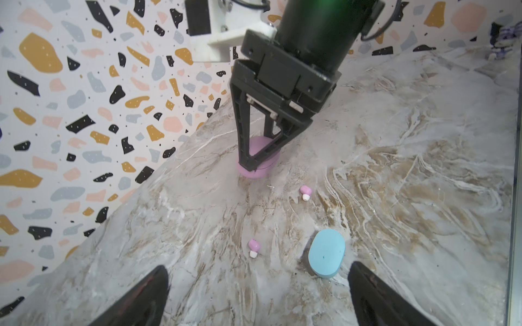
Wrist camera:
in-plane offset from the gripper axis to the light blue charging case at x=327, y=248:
0.094 meters right; 0.106 meters down
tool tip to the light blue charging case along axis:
0.111 meters
